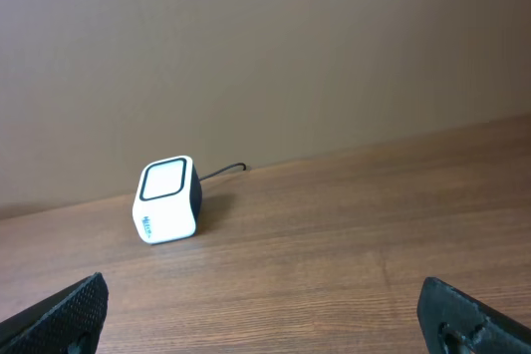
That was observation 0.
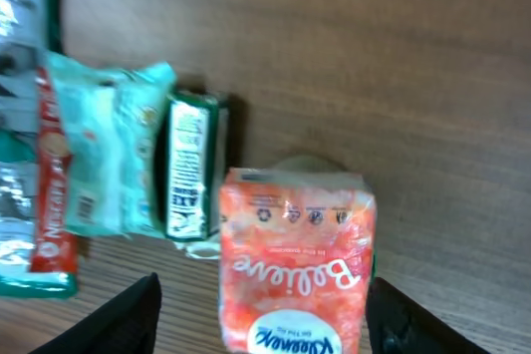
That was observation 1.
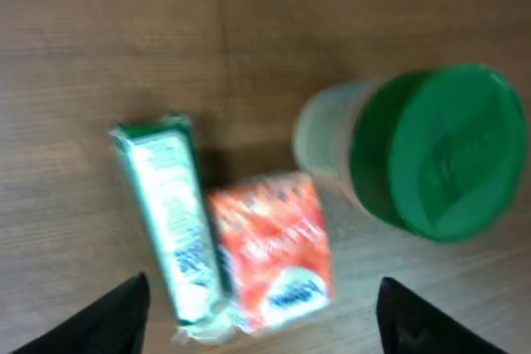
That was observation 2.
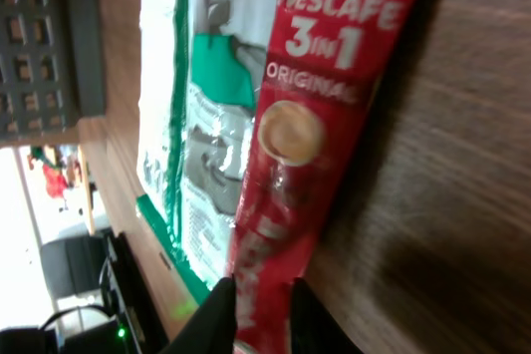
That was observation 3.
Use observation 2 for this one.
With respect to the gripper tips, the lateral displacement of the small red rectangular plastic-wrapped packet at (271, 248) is 0.4 centimeters right.
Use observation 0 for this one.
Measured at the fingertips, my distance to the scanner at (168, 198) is 39.6 centimeters.
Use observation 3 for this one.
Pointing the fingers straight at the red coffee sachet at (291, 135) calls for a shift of 0.7 centimeters right and 4.6 centimeters up.
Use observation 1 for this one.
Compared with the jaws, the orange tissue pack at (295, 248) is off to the right.
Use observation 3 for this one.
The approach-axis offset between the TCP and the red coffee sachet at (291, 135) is 0.8 centimeters.
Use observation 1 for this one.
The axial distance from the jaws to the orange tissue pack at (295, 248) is 2.0 centimeters.
